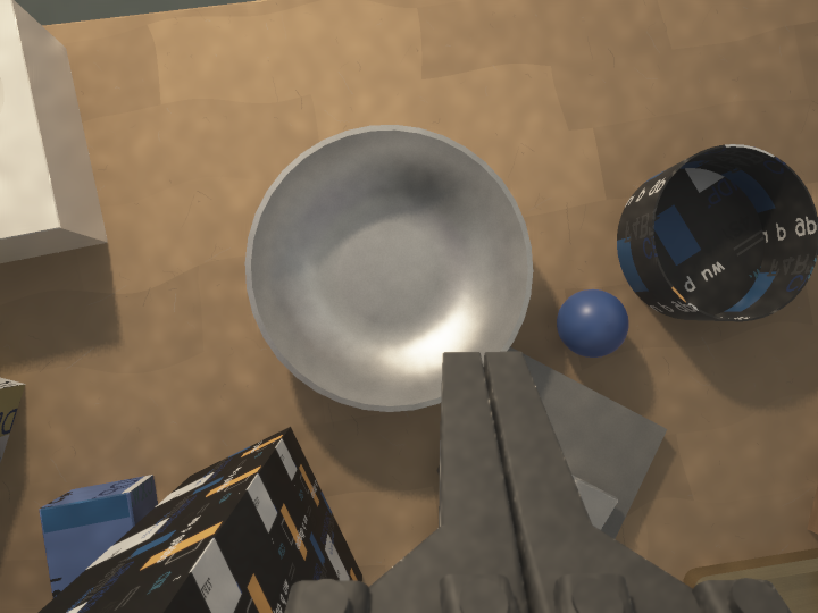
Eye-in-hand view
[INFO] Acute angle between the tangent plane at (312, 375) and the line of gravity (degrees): 23
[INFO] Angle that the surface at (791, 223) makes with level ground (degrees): 89
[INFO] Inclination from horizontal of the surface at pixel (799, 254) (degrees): 89
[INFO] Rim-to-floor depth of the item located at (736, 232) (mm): 40
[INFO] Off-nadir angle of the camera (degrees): 5
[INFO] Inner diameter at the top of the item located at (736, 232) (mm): 98
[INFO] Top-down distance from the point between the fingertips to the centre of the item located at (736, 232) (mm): 199
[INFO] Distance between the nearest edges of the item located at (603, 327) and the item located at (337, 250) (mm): 29
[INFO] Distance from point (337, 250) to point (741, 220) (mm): 257
